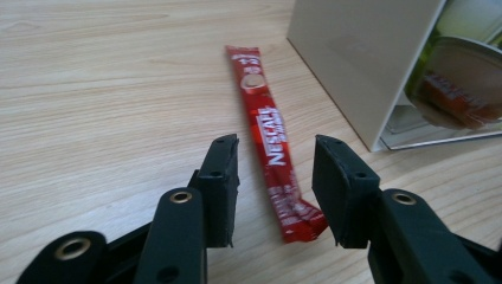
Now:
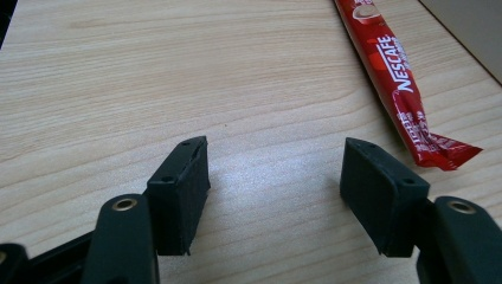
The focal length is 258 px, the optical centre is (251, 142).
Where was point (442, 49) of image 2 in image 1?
[322, 111]
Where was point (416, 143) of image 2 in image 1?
[282, 218]
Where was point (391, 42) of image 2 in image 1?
[270, 113]
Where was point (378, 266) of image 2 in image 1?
out of view
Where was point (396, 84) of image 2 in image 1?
[268, 159]
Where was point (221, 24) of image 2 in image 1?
[117, 90]
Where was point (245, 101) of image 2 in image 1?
[132, 176]
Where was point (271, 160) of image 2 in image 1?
hidden
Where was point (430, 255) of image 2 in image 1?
on the gripper
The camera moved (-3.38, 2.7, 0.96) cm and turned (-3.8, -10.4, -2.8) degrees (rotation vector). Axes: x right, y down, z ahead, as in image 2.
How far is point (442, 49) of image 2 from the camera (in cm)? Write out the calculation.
In image 1: (322, 111)
Lens distortion: small
Without the rotation = (322, 111) rotated by (3.8, 10.4, 2.8) degrees = (379, 96)
Disparity in x = 379 - 442 = -63 px
Pixels from centre = 379 - 251 = 128 px
Depth = (focal length × move right - pixels from centre × move ahead) / disparity = (258 × (-3.38) - 128 × 0.96) / (-63) = (-872.04 - 122.88) / (-63) = -994.92 / (-63) = 15.8 cm
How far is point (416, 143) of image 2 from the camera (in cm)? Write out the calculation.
In image 1: (282, 218)
Lens distortion: small
Without the rotation = (282, 218) rotated by (3.8, 10.4, 2.8) degrees = (327, 205)
Disparity in x = 327 - 416 = -89 px
Pixels from centre = 327 - 251 = 76 px
Depth = (focal length × move right - pixels from centre × move ahead) / disparity = (258 × (-3.38) - 76 × 0.96) / (-89) = (-872.04 - 72.96) / (-89) = -945 / (-89) = 10.6 cm
